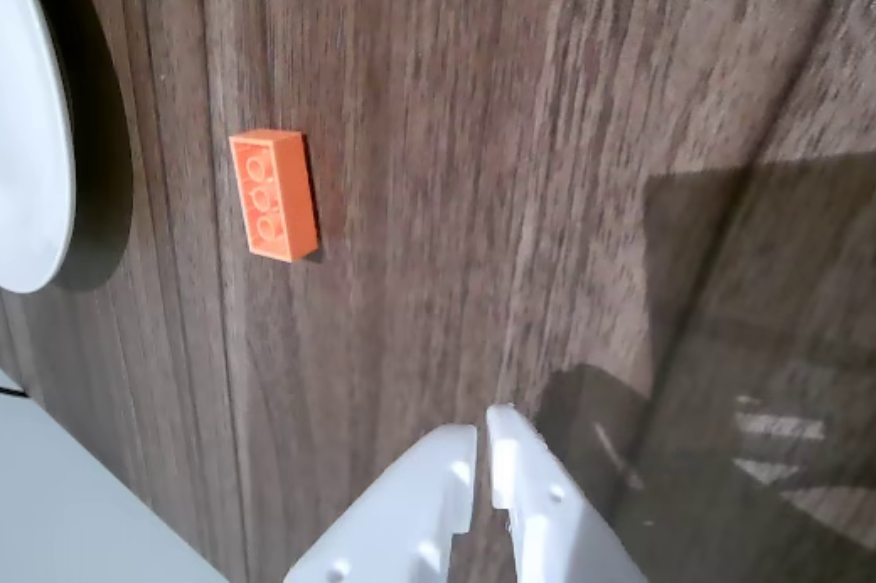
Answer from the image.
Prompt: To pick up the block, how wide is it across? Answer in cm. Return JSON.
Response: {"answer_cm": 2.1}

Prompt: Longest visible extent of the block? Answer in cm. Return JSON.
Response: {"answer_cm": 3.7}

Prompt: Distance of the block from the lens? Answer in cm. Return JSON.
Response: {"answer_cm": 16.0}

